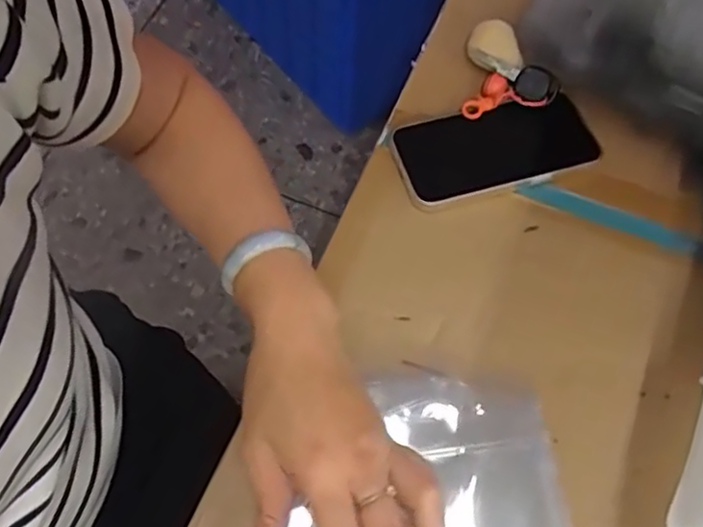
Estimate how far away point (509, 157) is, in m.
0.471
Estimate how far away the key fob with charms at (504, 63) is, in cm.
49.3
